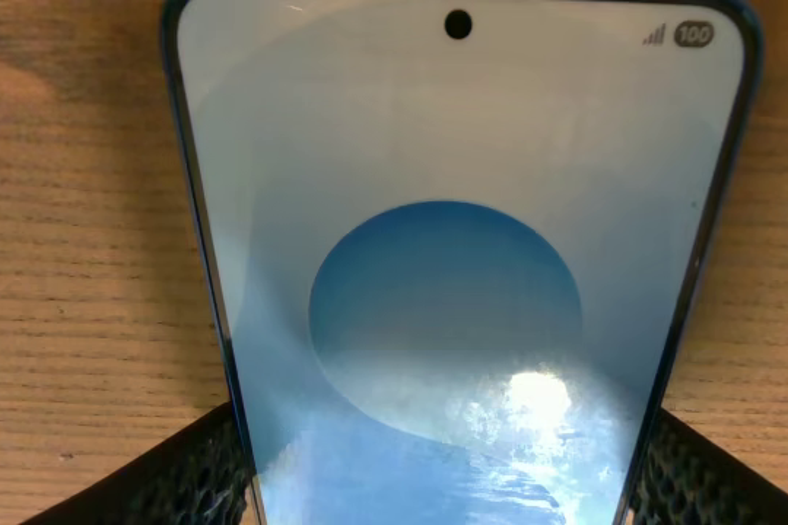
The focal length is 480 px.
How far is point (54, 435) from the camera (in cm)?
9.8
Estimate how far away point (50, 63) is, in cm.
6.7
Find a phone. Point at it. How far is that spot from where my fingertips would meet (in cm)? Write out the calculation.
Where the fingertips would meet: pixel (440, 430), depth: about 9.5 cm
Phone: pixel (457, 155), depth: about 6.4 cm
Forward = object depth - fingertip depth = 6.4 - 9.5 = -3.1 cm
Right of the fingertips: about 0.3 cm
Down from the fingertips: about -4.8 cm
Total distance = sqrt(forward^2 + right^2 + down^2) = sqrt((-3.1)^2 + 0.3^2 + (-4.8)^2) = 5.7 cm
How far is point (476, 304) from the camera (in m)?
0.073
